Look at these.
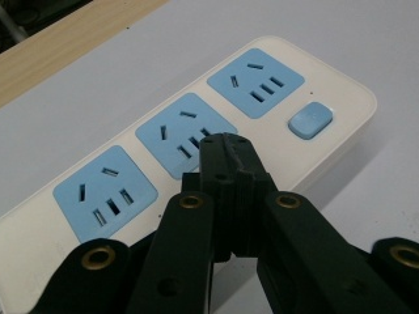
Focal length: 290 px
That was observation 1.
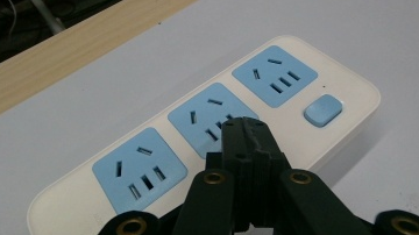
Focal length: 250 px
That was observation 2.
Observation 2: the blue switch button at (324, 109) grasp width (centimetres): 1.2
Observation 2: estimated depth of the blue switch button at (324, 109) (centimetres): 12.0
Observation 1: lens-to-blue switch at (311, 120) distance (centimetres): 11.7
